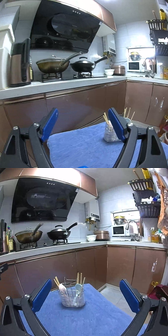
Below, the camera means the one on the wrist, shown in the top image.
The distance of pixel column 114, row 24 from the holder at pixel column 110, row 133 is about 1660 mm.
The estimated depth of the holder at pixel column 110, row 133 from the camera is 352 mm.
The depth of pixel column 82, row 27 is 800 mm.
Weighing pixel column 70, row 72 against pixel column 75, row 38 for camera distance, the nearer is pixel column 75, row 38.
